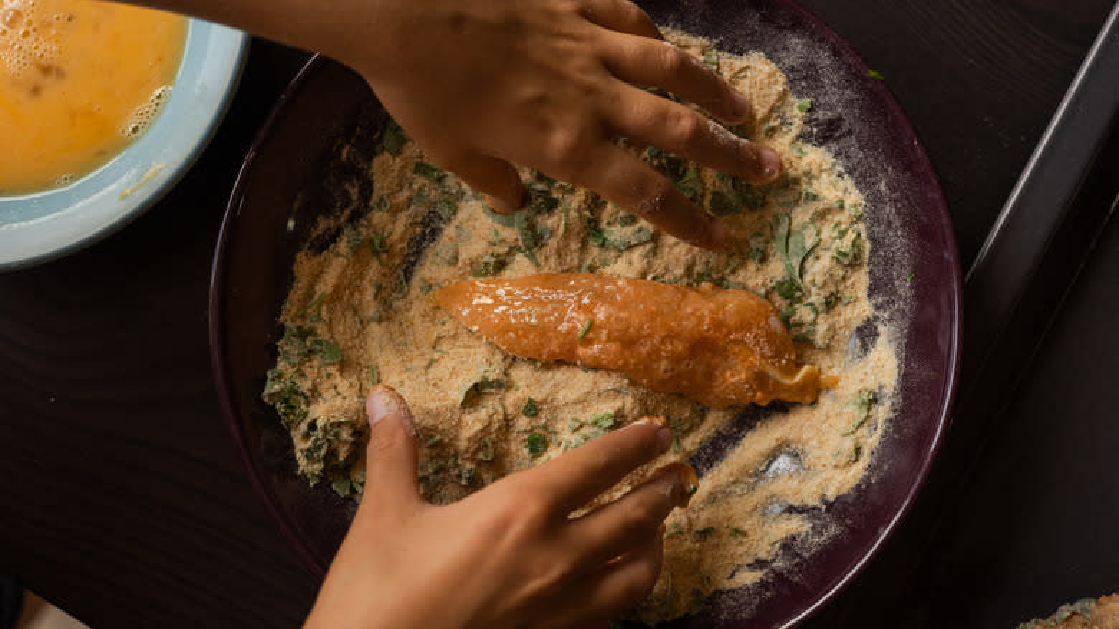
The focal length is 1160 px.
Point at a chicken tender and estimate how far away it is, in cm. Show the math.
Location: (641, 333)
Edges: (435, 293), (817, 368)
Size in pixels = √((817 − 435)² + (368 − 293)²) = 389 px
Real size ≈ 15.0 cm
Distance from the camera = focal length × real size / size in pixels = 1160 × 15.0 / 389 = 44.7 cm
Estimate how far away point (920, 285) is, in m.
0.450
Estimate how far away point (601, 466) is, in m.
0.417
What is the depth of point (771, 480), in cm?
46.8
